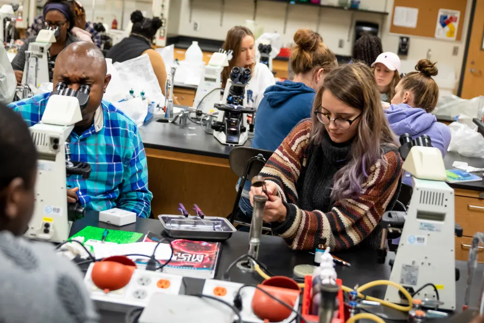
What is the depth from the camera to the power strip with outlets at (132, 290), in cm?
148.4
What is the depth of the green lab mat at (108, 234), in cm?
187.6
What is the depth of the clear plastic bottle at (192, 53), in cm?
550.8
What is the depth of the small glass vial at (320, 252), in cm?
189.4
